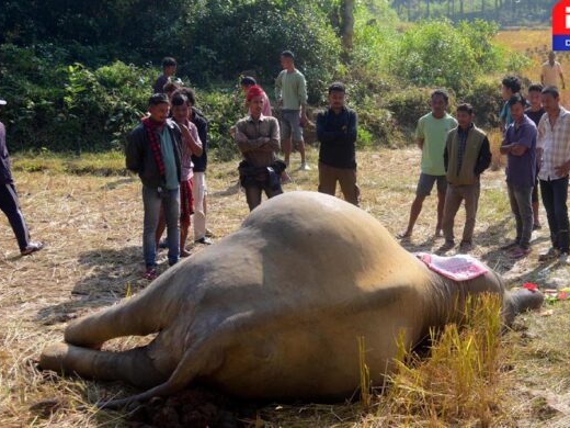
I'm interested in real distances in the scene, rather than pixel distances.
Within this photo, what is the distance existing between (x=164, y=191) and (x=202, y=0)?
12425 mm

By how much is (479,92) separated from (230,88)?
266 inches

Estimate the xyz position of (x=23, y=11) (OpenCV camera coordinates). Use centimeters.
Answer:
(-632, -489, 1676)

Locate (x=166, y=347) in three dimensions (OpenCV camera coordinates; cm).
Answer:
(-70, 78, 404)

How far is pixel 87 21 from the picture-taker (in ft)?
56.1

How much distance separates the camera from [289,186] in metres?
10.6

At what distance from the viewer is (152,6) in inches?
701

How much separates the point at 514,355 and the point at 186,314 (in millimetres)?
2268

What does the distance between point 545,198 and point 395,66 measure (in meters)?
13.5

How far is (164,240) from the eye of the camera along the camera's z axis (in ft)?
25.8

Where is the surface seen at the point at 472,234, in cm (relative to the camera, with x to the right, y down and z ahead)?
(223, 24, 801)

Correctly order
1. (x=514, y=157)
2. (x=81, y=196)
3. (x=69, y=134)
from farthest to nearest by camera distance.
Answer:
1. (x=69, y=134)
2. (x=81, y=196)
3. (x=514, y=157)

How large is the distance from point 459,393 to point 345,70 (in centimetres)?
1481

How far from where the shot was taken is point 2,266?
7036 millimetres

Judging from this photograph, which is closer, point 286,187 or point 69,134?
point 286,187

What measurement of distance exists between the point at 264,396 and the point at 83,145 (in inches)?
423

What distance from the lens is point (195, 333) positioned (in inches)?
148

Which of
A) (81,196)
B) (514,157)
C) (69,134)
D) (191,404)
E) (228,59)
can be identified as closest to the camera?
(191,404)

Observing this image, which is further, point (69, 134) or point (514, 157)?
point (69, 134)

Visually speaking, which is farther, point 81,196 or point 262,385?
point 81,196

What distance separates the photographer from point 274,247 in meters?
4.06

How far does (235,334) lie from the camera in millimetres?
3663

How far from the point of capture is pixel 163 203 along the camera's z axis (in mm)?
6629
